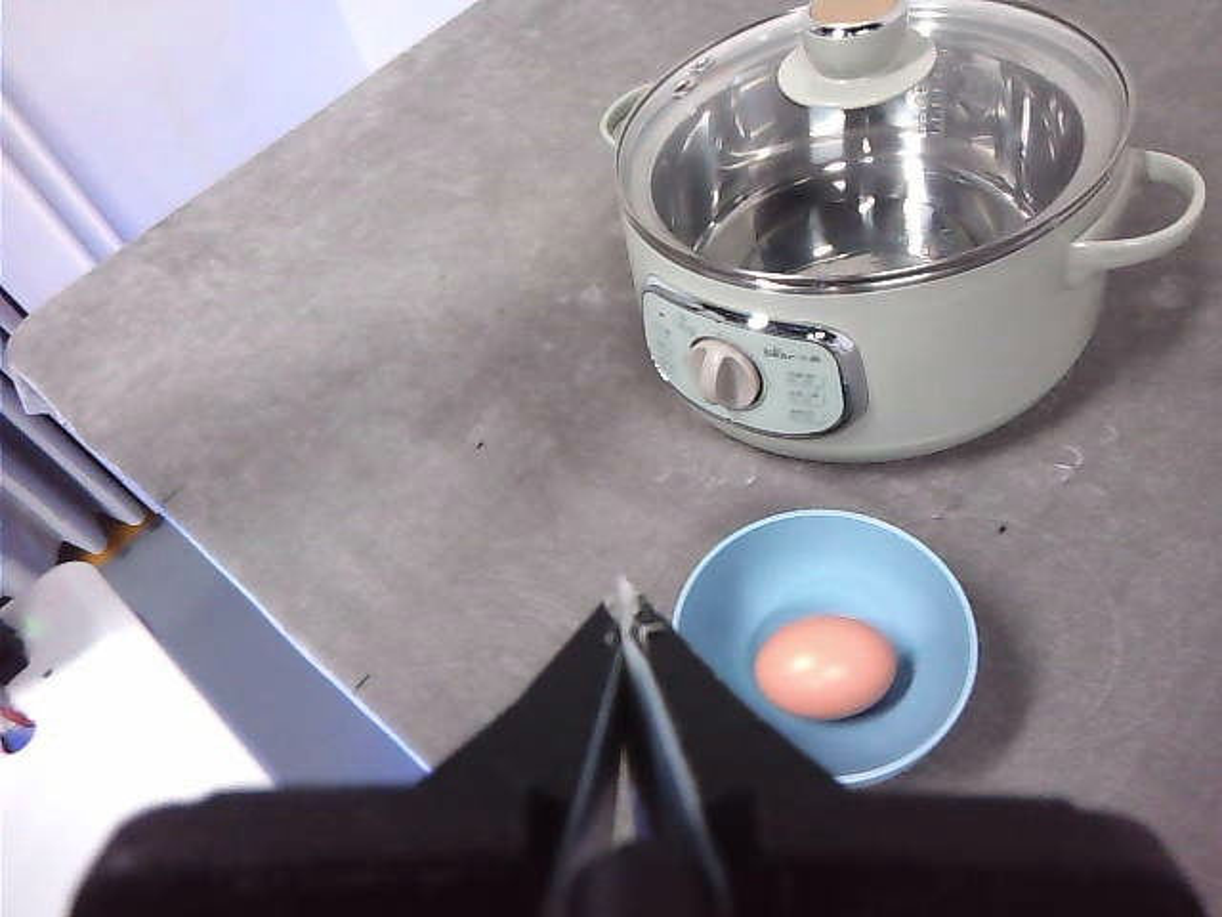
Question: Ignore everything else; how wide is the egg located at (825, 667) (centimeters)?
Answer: approx. 5.9cm

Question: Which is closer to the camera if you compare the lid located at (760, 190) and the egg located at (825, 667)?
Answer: the egg

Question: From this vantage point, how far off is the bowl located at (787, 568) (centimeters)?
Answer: approx. 40.0cm

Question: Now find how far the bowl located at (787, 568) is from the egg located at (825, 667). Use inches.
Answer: approx. 2.1in

